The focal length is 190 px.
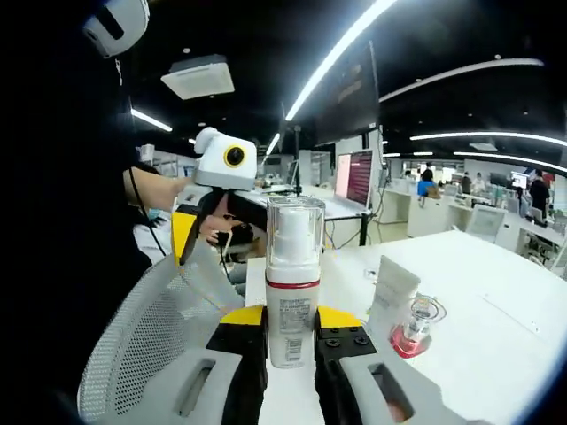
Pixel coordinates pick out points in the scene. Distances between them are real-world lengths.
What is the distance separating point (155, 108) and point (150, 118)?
0.33 m

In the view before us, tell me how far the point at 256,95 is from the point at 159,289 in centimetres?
391.0

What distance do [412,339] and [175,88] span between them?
326.0 cm

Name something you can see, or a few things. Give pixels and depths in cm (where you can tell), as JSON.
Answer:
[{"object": "grey mesh chair", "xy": [137, 354]}, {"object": "white pump bottle", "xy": [291, 297], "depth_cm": 9.2}, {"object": "white tube", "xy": [391, 289], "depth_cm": 16.6}]

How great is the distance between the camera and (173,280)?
0.23 metres

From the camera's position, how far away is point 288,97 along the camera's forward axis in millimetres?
3271

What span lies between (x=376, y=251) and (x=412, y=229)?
2588 millimetres

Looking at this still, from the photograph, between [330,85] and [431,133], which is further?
[431,133]

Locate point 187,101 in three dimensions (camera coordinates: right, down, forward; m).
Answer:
(-2.220, -2.441, 2.763)

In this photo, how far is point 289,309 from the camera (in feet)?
0.31

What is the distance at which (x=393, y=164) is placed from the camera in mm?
4896

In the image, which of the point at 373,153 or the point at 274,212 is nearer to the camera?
the point at 274,212

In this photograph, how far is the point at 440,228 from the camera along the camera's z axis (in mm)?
2033

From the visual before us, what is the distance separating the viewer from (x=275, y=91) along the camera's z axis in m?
2.99

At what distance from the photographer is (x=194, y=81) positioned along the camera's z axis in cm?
176.6

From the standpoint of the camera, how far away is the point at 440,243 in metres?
0.67

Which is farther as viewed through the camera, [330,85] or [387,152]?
[387,152]

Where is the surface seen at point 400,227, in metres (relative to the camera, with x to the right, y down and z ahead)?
(2.111, 0.135, 3.338)
